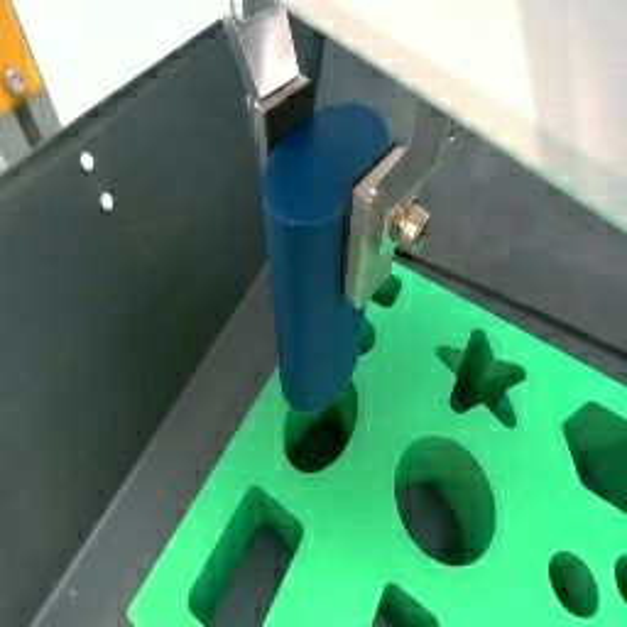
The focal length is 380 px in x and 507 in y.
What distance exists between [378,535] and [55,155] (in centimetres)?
22.1

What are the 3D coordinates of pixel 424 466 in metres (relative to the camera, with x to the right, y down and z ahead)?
(0.075, 0.073, 0.241)

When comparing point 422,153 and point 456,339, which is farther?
point 456,339

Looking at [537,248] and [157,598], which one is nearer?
[157,598]

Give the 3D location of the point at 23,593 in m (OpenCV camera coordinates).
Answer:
(-0.154, 0.115, 0.207)

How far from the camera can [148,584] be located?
0.178 metres

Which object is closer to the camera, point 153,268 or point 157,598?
point 157,598

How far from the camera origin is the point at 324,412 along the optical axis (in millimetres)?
267

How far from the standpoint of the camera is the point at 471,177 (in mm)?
337

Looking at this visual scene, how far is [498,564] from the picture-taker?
18.5cm

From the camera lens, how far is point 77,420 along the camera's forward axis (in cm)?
22.2

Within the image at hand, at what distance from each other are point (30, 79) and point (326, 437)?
246 mm

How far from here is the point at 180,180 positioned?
26.2 cm

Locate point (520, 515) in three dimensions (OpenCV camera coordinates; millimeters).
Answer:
(111, 79, 196)

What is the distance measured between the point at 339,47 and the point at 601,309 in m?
0.289

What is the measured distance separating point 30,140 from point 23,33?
0.145 feet

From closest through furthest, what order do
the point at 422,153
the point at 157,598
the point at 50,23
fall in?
the point at 422,153
the point at 157,598
the point at 50,23

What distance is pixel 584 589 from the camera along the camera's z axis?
0.187 meters

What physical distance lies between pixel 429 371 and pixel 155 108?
213 millimetres

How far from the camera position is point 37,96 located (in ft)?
0.744

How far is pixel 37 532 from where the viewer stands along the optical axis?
21.0cm

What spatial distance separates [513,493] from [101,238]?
253 mm

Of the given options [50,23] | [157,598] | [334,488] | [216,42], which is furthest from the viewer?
[216,42]
